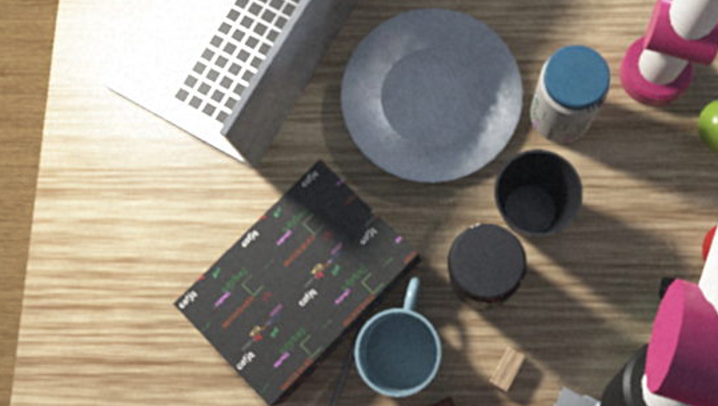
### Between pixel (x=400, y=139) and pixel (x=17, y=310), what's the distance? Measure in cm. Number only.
118.3

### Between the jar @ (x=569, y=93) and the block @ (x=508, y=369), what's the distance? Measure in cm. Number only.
29.9

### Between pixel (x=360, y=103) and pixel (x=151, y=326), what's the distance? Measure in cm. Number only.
34.5

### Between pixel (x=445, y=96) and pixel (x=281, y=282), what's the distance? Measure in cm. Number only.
28.7

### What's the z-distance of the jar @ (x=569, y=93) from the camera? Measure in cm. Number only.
79.5

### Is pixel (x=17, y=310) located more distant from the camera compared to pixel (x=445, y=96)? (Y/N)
Y

